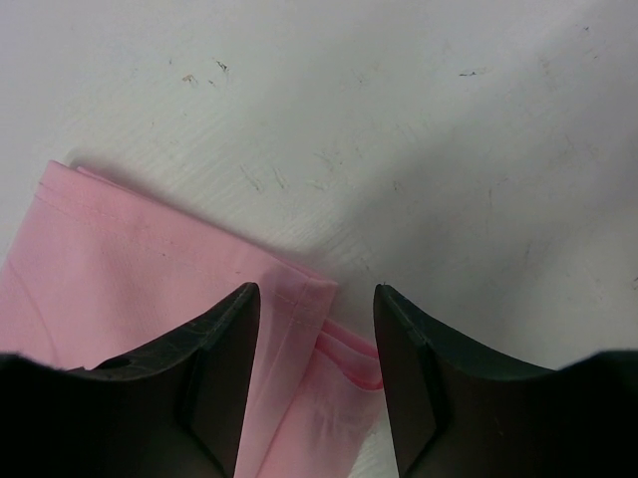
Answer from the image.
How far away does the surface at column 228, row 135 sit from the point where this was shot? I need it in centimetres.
16.9 cm
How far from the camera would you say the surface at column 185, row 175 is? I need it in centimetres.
17.2 cm
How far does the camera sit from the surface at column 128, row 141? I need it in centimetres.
17.6 cm
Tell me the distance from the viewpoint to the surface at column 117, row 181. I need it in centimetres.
17.6 cm
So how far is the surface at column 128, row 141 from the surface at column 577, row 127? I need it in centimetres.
18.8 cm
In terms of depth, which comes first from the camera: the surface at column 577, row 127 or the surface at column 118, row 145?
the surface at column 577, row 127
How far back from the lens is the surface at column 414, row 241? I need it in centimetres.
15.8 cm
